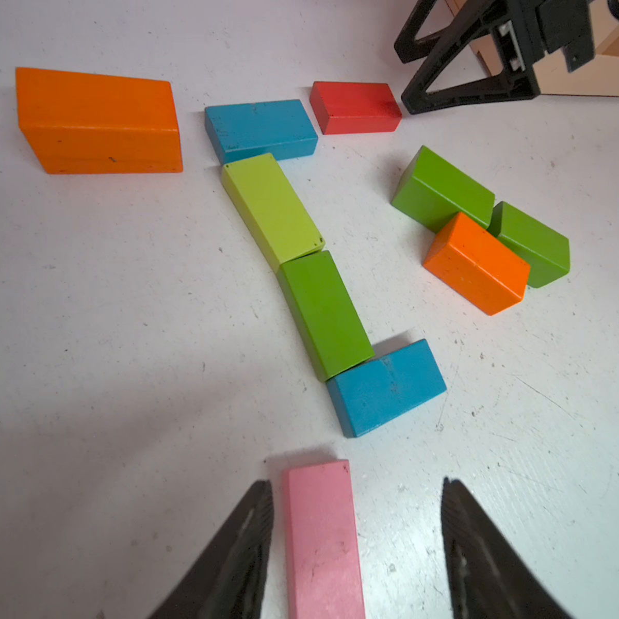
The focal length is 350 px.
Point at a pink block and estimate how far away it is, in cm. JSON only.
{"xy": [320, 517], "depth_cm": 14.6}
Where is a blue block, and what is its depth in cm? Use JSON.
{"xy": [375, 392], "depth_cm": 17.3}
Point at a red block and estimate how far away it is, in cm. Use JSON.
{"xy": [354, 108], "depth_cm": 23.4}
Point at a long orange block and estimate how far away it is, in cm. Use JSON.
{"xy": [96, 123], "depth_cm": 15.1}
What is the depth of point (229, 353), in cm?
16.8
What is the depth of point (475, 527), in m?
0.074
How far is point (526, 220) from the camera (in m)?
0.239
